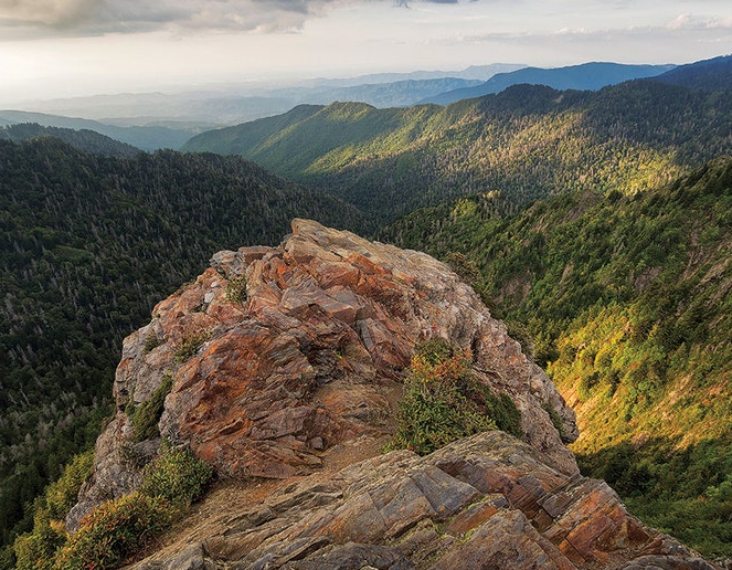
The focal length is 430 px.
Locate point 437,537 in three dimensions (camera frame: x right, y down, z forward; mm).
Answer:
(2397, 8469, 14045)

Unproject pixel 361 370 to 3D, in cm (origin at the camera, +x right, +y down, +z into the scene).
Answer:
(-31, 592, 2919)

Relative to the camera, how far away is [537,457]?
63.9 ft

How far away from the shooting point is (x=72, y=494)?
40029 mm

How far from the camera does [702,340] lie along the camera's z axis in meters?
61.0

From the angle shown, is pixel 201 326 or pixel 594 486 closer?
pixel 594 486

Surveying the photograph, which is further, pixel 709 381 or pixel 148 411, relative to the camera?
pixel 709 381

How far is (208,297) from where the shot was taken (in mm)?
40401

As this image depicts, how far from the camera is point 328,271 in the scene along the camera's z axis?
36.7m

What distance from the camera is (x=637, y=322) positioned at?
7689 centimetres

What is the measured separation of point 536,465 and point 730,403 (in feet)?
149

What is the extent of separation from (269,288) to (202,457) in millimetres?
15362

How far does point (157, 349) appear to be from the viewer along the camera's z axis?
3598 centimetres

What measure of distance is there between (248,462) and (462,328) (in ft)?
83.0

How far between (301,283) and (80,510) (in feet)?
70.4

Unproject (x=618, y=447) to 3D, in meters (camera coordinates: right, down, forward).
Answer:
(33.61, 21.76, 55.93)

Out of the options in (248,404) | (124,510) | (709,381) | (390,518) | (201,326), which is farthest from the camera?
(709,381)

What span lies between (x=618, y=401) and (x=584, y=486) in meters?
62.9

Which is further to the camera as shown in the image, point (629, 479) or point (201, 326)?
point (629, 479)

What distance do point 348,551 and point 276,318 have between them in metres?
18.1

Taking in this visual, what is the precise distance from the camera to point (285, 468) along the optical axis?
2187 centimetres

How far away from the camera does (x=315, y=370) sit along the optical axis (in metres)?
26.8

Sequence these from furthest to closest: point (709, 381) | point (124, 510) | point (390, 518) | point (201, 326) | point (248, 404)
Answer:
point (709, 381) → point (201, 326) → point (248, 404) → point (124, 510) → point (390, 518)
